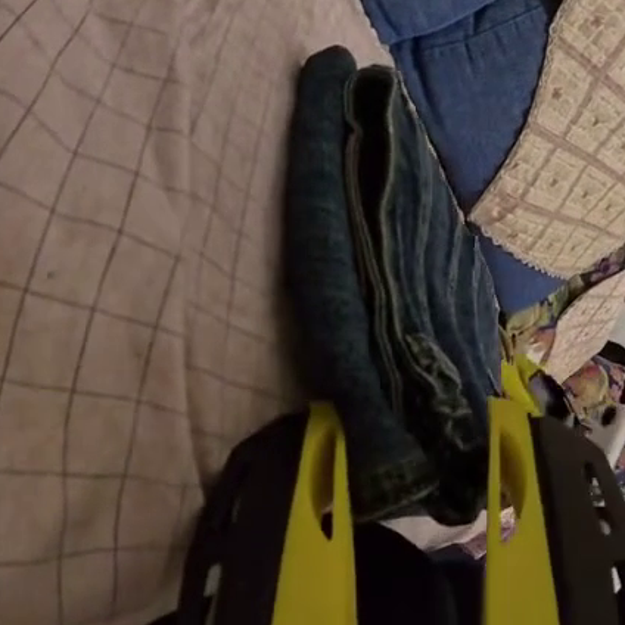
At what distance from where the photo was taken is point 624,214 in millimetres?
1160

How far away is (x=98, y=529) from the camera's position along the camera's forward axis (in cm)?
9.8

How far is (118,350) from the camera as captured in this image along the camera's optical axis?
11.5 cm

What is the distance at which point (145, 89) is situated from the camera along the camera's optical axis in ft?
0.45

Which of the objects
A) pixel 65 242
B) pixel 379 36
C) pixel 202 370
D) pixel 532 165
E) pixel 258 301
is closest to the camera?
pixel 65 242

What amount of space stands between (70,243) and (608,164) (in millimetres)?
1258

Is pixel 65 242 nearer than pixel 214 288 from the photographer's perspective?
Yes

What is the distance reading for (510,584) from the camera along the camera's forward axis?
0.06m

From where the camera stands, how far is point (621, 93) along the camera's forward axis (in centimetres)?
75.7

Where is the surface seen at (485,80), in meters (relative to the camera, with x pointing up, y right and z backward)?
(0.474, 0.306, -0.722)

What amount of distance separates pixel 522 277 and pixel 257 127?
127.0 cm

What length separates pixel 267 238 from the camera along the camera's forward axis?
20.7 centimetres

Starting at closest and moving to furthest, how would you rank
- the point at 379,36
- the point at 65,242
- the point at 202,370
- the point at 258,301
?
the point at 65,242 < the point at 202,370 < the point at 258,301 < the point at 379,36

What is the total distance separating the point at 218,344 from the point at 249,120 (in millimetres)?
124

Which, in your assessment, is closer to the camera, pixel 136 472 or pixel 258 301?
pixel 136 472

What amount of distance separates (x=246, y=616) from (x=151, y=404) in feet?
0.24

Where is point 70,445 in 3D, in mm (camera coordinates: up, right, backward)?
(-31, -66, -99)

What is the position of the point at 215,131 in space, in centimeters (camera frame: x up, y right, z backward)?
(8.2, -4.6, -18.6)

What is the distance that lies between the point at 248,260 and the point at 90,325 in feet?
0.30

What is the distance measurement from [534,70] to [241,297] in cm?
85.0

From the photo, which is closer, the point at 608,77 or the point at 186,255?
the point at 186,255

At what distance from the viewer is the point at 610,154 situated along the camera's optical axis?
0.90 m

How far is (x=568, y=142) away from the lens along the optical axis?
845 mm
